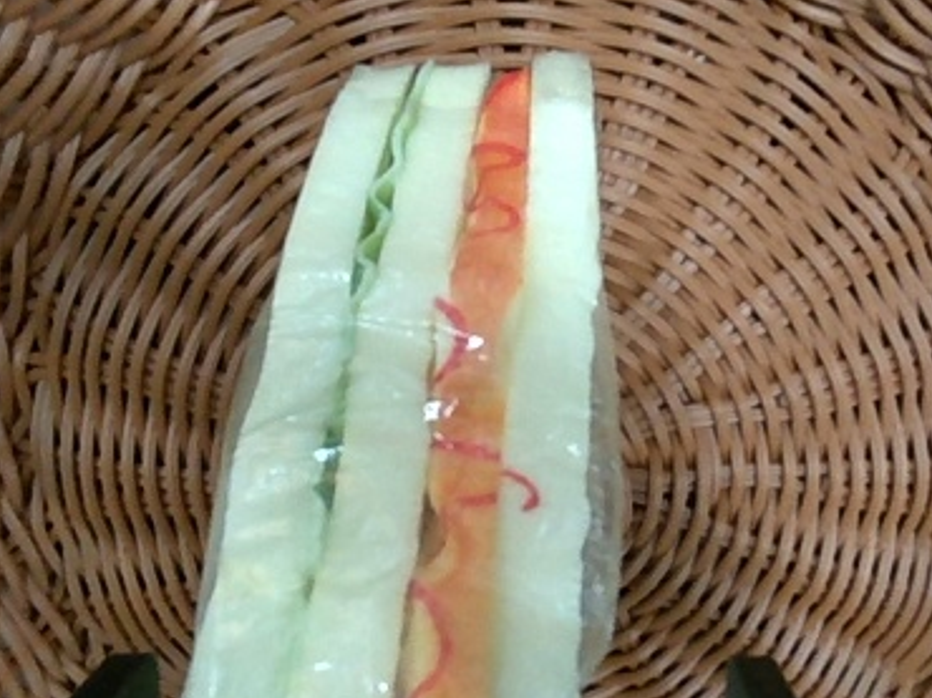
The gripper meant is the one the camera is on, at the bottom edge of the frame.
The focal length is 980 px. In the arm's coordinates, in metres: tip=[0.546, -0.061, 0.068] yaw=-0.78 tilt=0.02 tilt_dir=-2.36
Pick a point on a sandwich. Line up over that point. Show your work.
Sandwich: pixel (429, 553)
Spot straight below the gripper: (451, 673)
Gap right in the picture ~ 0.000 m
Gap up in the picture ~ 0.034 m
Picture right, in the arm's axes = (cos(yaw), sin(yaw)) = (cos(-0.78), sin(-0.78)) = (0.711, -0.703)
Picture up, in the arm's axes = (-sin(yaw), cos(yaw)) = (0.703, 0.711)
Move = gap right * picture right + gap up * picture up = 0.000 * (0.711, -0.703) + 0.034 * (0.703, 0.711) = (0.024, 0.024) m
Target = tip + move = (0.546, -0.061) + (0.024, 0.024) = (0.570, -0.037) m
Length of the move = sqrt(0.024**2 + 0.024**2) = 0.034 m
Lined up before moving (within 0.02 m)? 0.034 >= 0.02, so no
